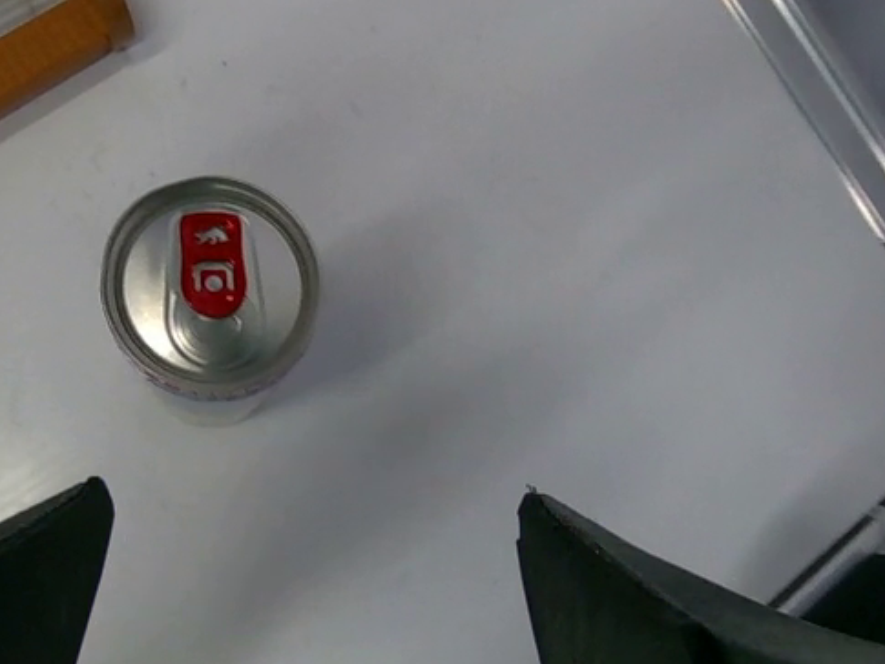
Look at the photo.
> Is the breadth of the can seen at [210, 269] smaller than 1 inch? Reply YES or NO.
NO
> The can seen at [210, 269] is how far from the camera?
It's about 16.6 centimetres away.
